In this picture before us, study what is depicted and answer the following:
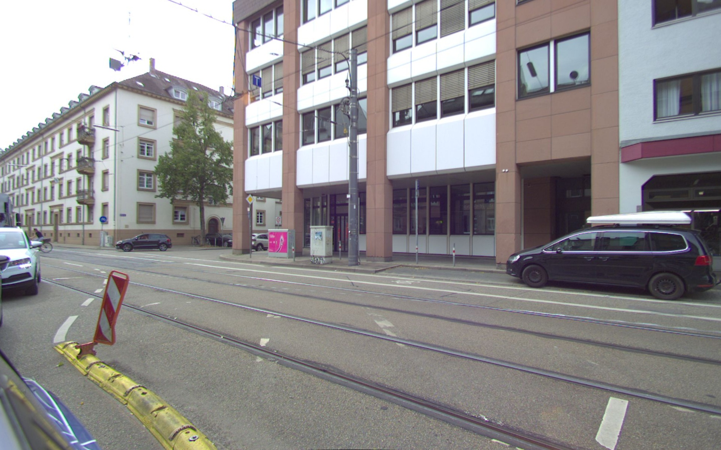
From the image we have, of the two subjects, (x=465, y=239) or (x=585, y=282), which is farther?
(x=465, y=239)

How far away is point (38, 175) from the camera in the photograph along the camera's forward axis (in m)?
54.4

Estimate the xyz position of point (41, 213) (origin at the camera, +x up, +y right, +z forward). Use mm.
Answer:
(1463, -43969, 52587)

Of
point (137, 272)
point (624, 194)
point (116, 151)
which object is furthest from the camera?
point (116, 151)

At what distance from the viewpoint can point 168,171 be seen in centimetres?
3399

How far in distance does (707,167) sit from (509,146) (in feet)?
17.6

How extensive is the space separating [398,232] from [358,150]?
239 inches

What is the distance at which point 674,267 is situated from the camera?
8.69 m

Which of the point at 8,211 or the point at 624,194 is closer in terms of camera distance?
the point at 624,194

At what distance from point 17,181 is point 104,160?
41301mm

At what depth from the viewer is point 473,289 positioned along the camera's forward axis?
10.3m

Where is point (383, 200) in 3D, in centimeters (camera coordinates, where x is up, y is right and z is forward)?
(101, 128, 1688)

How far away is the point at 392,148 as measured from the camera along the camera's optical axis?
55.0 ft

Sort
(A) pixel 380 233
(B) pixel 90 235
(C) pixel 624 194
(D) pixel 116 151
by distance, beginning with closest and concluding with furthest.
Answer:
(C) pixel 624 194 < (A) pixel 380 233 < (D) pixel 116 151 < (B) pixel 90 235

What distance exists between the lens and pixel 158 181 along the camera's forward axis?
38612 mm

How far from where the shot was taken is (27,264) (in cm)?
874

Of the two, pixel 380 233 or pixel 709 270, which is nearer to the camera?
pixel 709 270

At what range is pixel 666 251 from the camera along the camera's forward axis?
8884mm

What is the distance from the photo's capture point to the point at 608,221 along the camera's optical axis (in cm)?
966

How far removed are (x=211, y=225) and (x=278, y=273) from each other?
1272 inches

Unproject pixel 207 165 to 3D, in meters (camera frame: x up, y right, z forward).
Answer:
(5.18, -13.55, 34.46)

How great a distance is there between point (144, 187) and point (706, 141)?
4126 cm

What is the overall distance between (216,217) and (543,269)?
130 ft
